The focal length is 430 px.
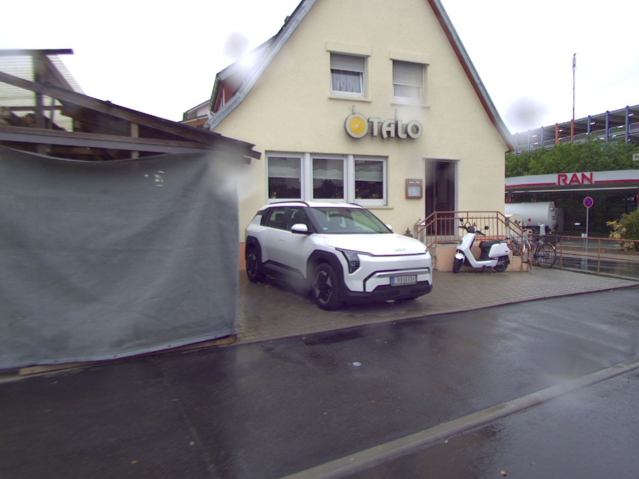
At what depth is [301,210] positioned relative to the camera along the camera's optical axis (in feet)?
24.6

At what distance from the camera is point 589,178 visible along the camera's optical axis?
3268cm

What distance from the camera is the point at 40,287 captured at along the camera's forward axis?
12.7ft

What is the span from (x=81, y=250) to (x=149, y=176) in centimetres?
87

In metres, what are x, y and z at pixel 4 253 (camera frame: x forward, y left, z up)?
(3.79, 2.64, -0.12)

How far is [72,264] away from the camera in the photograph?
157 inches

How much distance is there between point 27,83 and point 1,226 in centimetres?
117

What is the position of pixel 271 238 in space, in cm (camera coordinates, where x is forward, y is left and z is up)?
(805, 88, 3)

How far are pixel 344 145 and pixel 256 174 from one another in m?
2.41

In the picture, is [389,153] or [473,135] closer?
[389,153]

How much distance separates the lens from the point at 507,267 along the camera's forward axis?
11123 mm

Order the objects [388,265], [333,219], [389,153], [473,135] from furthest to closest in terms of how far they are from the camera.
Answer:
1. [473,135]
2. [389,153]
3. [333,219]
4. [388,265]

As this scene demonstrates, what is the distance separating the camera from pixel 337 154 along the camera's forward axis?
36.6 ft

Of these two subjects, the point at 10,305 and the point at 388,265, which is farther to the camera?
the point at 388,265

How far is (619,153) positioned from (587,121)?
13.0m

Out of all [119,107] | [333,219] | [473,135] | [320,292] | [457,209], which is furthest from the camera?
[473,135]

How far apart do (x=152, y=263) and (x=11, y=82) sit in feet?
6.00

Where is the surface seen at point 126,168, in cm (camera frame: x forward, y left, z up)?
(416, 180, 64)

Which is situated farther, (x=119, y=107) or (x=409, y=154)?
(x=409, y=154)

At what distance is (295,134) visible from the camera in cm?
1071

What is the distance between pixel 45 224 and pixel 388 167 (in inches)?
354

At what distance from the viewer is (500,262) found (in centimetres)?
1065

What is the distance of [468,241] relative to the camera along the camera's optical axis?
10.4 m
